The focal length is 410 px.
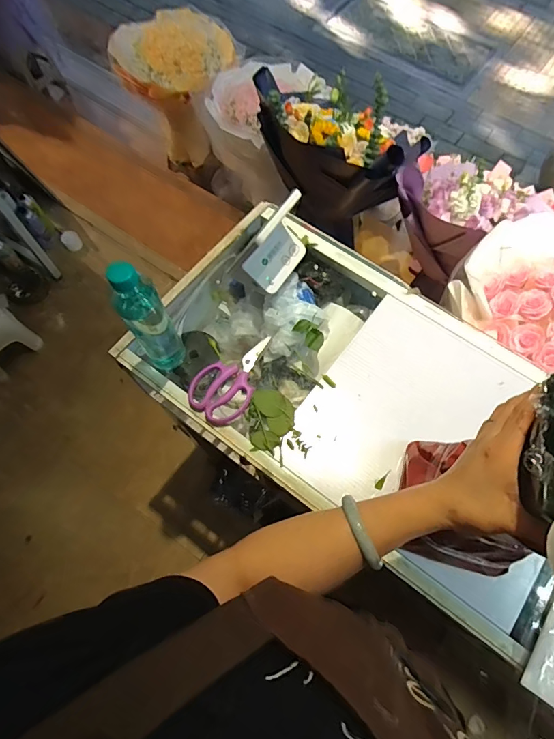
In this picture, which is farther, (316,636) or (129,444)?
(129,444)

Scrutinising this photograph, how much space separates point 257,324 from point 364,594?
36.62 inches

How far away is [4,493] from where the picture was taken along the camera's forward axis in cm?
127.1

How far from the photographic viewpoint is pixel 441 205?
3.544ft

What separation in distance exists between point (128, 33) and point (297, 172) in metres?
1.16

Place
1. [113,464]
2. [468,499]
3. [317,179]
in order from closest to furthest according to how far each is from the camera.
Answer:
[468,499] → [317,179] → [113,464]

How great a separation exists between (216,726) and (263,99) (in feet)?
4.37

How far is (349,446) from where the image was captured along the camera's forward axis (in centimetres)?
59.8

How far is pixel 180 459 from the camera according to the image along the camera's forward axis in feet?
4.38

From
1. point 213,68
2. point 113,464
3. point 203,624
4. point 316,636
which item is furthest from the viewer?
point 213,68

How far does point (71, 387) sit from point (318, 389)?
3.682 feet

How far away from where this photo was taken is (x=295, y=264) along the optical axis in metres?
0.71

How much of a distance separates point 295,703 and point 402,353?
0.52 metres

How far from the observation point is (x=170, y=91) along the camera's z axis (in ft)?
5.54

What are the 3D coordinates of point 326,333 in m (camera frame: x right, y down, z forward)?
(0.088, -0.062, 0.731)

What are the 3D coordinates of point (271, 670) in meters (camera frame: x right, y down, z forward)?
(-0.003, 0.170, 0.224)

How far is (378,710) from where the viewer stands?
0.730 feet

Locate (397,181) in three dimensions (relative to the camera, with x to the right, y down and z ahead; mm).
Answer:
(318, -491, 1099)

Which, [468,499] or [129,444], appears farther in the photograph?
[129,444]

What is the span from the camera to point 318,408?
24.55 inches

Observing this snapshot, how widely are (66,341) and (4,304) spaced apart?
230 mm

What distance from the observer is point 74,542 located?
1.27m

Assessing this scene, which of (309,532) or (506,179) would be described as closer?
(309,532)
